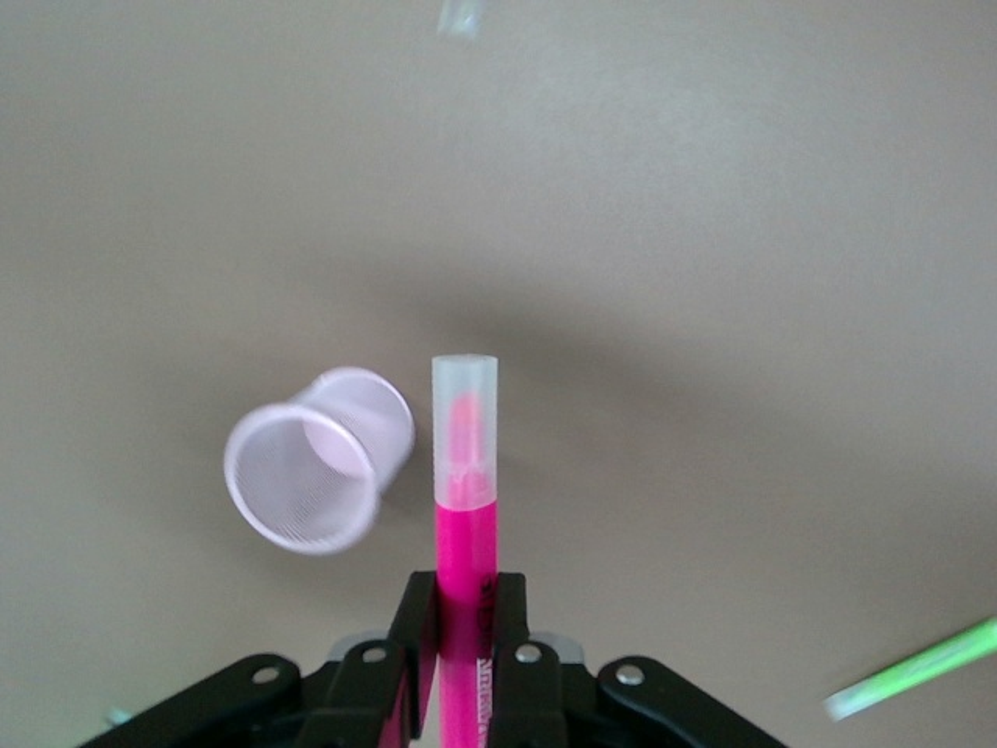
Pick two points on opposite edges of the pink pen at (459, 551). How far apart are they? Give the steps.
Physical size: about 1.4 cm
Edges: (438, 551), (496, 551)
Apparent size = 496 - 438 = 58 px
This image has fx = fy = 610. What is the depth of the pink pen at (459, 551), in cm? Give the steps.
Depth = focal length * physical size / apparent size = 610 * 1.4 / 58 = 14.7 cm
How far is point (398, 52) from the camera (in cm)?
36.1
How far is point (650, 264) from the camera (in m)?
0.379
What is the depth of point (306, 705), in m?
0.108
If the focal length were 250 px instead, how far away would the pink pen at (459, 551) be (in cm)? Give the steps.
Depth = focal length * physical size / apparent size = 250 * 1.4 / 58 = 6.0 cm
